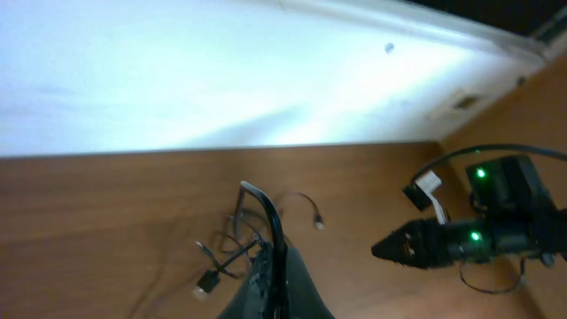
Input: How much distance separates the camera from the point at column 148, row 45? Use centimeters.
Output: 39.1
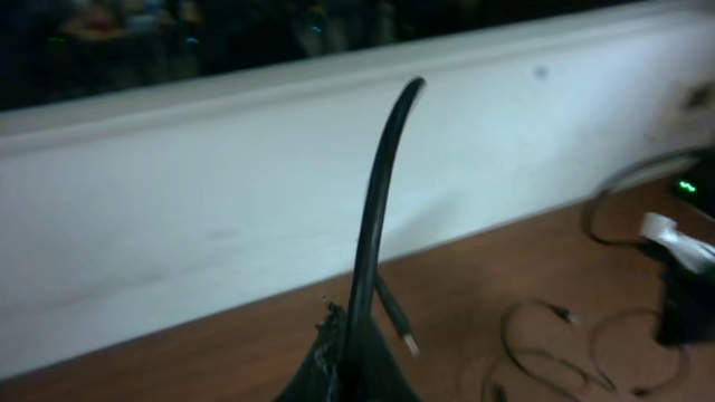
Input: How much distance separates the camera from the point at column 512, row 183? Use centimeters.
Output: 70.7
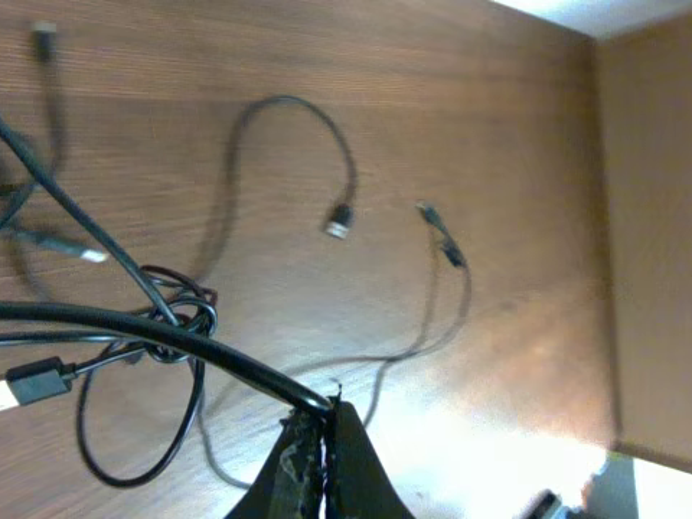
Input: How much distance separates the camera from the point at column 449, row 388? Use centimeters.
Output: 55.4
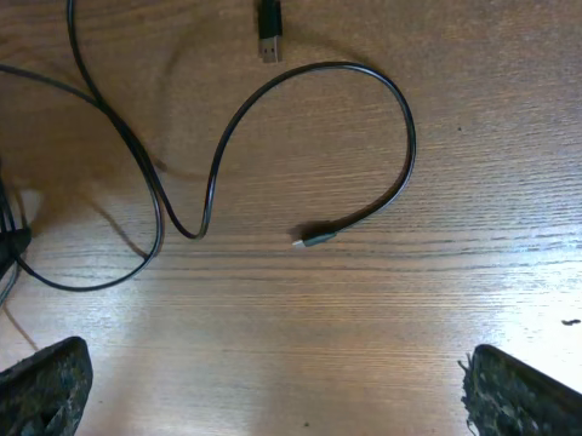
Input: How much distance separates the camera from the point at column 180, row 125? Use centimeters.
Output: 24.7
